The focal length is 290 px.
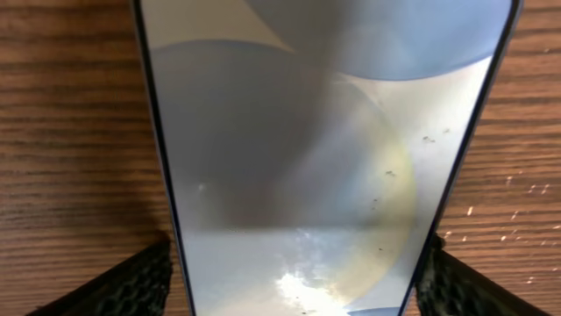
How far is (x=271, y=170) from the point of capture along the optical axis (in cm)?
7.5

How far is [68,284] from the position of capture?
0.102m

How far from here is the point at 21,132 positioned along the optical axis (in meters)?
0.074

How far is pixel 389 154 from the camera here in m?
0.074

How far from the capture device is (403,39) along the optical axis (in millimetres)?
61

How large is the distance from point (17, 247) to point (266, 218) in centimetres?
8.4

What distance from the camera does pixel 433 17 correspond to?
0.059m

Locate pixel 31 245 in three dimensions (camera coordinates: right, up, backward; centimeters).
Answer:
(-8.2, -2.8, -9.3)

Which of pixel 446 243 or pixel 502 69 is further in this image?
pixel 446 243

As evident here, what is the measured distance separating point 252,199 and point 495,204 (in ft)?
0.252

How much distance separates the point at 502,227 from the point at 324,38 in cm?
8.8

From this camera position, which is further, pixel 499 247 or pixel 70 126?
pixel 499 247

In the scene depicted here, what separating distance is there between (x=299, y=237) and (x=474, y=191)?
0.056m

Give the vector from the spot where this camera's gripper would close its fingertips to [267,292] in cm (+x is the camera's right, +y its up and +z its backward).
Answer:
(-0.4, -1.2, -0.1)

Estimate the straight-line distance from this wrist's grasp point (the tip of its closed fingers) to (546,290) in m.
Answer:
0.108

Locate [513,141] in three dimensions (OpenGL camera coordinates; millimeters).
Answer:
(65, 5, -79)

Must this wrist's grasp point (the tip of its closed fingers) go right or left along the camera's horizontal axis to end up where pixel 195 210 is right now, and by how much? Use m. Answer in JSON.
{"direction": "left", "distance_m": 0.024}

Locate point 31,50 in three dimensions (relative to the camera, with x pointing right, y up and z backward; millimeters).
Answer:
(-57, 25, -65)

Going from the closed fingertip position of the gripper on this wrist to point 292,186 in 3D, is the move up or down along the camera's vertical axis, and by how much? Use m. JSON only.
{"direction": "up", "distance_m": 0.026}

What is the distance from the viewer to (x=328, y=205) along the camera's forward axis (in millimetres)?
80

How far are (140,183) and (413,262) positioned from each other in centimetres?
8.9

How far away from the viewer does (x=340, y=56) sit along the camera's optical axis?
0.062 metres

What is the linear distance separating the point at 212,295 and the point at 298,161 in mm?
59

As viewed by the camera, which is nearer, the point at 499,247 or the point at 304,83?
the point at 304,83

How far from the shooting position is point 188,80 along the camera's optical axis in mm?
65
